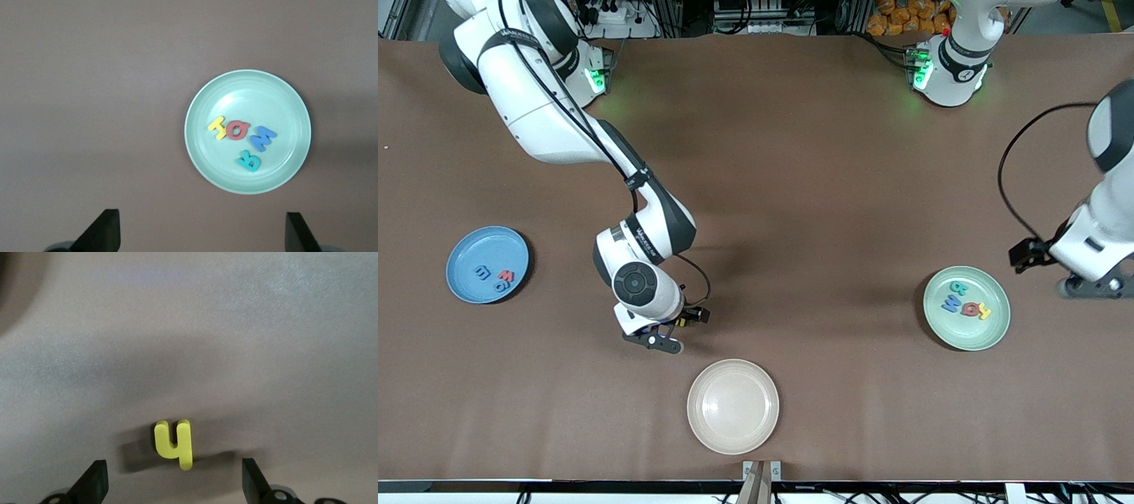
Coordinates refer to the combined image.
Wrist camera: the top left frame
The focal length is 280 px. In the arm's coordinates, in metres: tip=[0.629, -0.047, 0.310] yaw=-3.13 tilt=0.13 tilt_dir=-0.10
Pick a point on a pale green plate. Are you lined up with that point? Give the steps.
Pale green plate: at (277, 97)
Spot straight below the gripper: (238, 142)
Gap right in the image ≈ 0.063 m
Gap up in the image ≈ 0.073 m
Image right, in the arm's axes = (cos(yaw), sin(yaw)) = (cos(-3.13), sin(-3.13)) = (-1.000, -0.012)
Image up, in the arm's axes = (-sin(yaw), cos(yaw)) = (0.012, -1.000)
Move = gap right · image right + gap up · image up = 0.063 · (-1.000, -0.012) + 0.073 · (0.012, -1.000) = (-0.062, -0.074) m
New position = tip + move = (0.629, -0.047) + (-0.062, -0.074) = (0.567, -0.121) m
Length of the move = √((-0.062)² + (-0.074)²) = 0.097 m
Lined up (within 0.02 m)? 0.097 ≥ 0.02, so no
